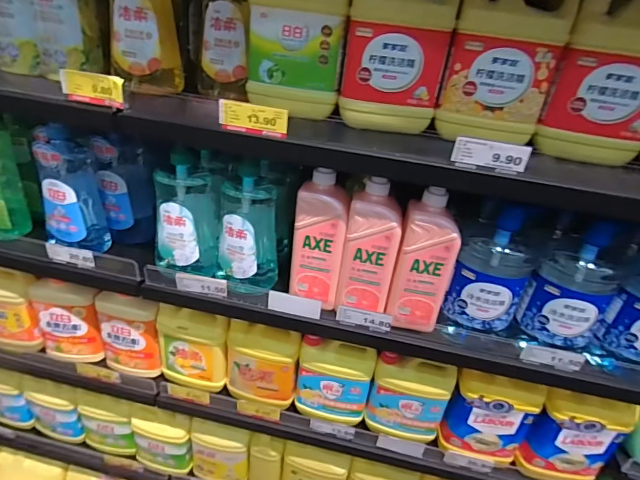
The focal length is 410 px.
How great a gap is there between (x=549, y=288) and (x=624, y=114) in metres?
0.259

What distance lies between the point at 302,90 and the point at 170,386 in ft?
2.132

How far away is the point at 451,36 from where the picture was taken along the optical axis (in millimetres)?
575

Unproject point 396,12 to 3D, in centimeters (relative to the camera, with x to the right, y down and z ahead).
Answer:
(10.7, -31.7, 56.7)

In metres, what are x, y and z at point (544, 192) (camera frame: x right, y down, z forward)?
(0.383, -0.082, 0.694)

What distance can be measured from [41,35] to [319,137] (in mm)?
475

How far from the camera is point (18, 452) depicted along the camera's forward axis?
1068mm

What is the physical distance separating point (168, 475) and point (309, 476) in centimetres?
35.9

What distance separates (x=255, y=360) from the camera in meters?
0.793

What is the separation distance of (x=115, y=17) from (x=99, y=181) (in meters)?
0.280

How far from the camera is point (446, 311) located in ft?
2.195

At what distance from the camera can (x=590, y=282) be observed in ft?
1.995

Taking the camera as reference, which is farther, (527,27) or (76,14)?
(76,14)

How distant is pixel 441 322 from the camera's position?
685 mm

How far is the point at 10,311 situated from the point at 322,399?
0.673 meters

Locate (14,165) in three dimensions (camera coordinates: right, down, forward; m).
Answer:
(-0.557, -0.136, 0.740)

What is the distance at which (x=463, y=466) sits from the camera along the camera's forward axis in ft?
2.595

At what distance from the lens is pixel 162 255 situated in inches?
28.40

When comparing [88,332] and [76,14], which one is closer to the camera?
[76,14]

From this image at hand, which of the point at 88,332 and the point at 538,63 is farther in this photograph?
the point at 88,332

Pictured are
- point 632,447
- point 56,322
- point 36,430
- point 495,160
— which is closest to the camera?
point 495,160

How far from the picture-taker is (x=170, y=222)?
2.241 ft

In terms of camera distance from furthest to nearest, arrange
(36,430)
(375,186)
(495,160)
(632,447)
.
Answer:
(36,430)
(632,447)
(375,186)
(495,160)
